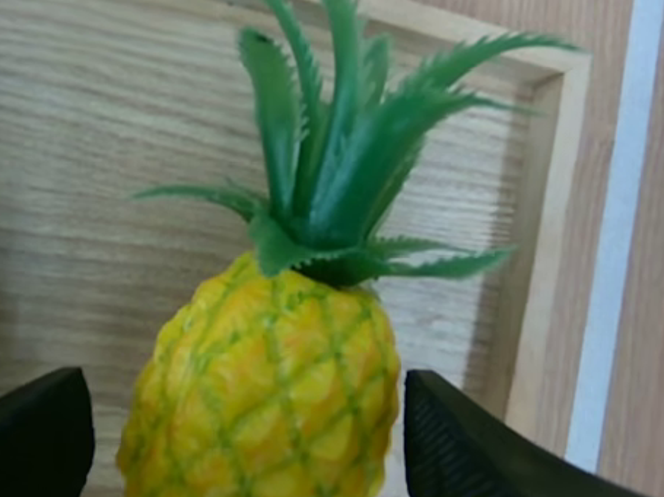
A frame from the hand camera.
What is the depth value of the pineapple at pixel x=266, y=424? 10.2 cm.
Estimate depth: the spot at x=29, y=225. 14.5 cm.
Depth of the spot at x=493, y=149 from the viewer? 17.3 cm.
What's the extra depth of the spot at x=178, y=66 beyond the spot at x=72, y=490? 4.7 cm.
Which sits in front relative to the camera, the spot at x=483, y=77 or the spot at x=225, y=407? The spot at x=225, y=407.
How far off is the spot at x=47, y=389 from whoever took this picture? 9.8 cm.
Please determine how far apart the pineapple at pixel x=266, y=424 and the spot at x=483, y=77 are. 12.2 cm.
